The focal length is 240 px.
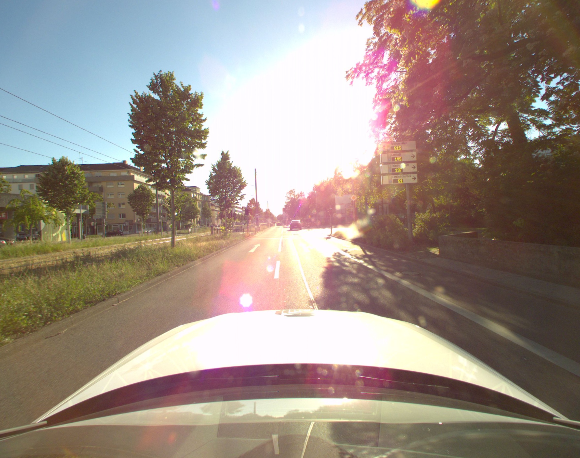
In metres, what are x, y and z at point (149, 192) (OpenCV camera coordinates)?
(-17.22, -4.45, 29.17)

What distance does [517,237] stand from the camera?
6666mm

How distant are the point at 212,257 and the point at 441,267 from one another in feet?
28.4

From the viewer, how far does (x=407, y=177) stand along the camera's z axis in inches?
475

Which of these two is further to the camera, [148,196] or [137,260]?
[148,196]

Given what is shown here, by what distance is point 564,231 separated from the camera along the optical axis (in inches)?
219

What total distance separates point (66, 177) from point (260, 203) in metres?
31.1

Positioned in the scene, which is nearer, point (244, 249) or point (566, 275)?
point (566, 275)

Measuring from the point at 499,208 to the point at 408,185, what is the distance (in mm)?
8201

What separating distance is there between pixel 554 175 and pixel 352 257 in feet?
20.9

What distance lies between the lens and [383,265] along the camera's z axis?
816cm

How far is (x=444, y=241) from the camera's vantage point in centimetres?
847

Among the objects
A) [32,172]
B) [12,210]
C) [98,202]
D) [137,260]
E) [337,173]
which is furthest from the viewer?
[32,172]

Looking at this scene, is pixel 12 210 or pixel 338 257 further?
pixel 12 210

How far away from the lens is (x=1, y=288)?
4881 millimetres

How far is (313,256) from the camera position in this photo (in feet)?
34.6

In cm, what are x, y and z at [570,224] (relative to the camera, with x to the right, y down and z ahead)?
(634, -11, 534)

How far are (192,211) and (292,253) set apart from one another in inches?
1565

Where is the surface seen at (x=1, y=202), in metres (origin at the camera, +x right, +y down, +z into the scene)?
(-36.33, -3.36, 30.02)

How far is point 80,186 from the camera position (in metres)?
19.6

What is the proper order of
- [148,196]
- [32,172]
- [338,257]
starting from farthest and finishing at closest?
[32,172] > [148,196] > [338,257]

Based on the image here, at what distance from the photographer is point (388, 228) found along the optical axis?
47.2 ft

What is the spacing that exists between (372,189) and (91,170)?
73.3 m
